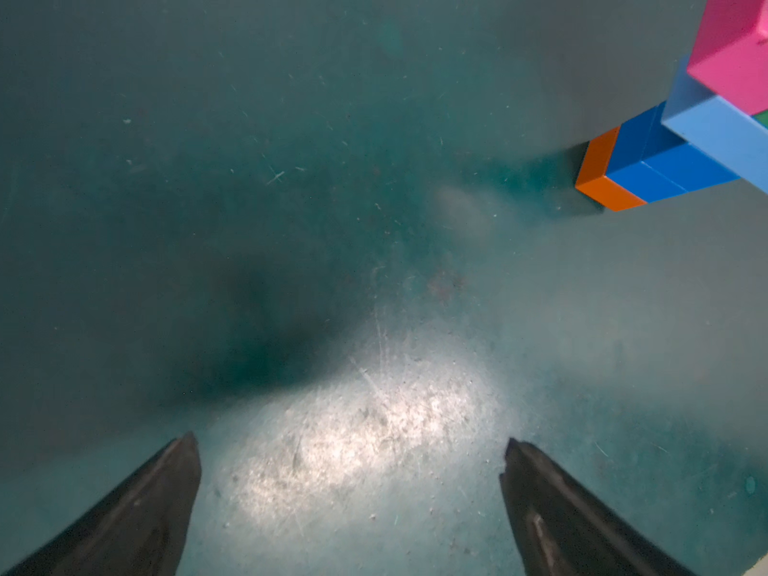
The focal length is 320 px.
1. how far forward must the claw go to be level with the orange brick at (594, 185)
Roughly 121 mm.
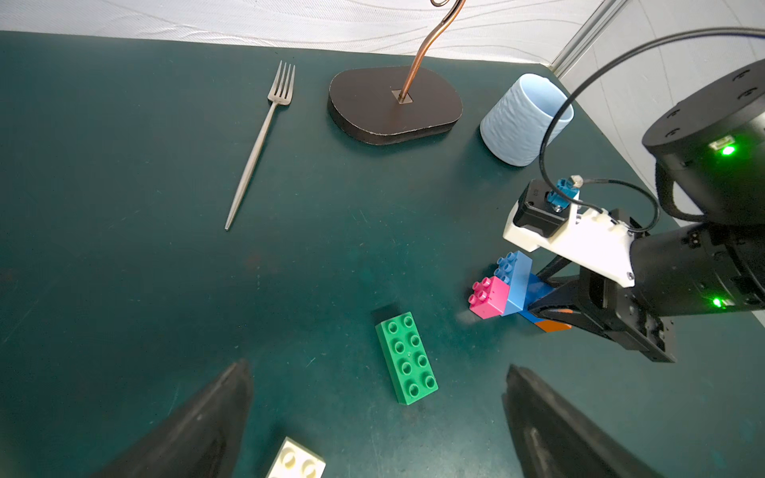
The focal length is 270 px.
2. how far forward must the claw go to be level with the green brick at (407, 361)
Roughly 95 mm.
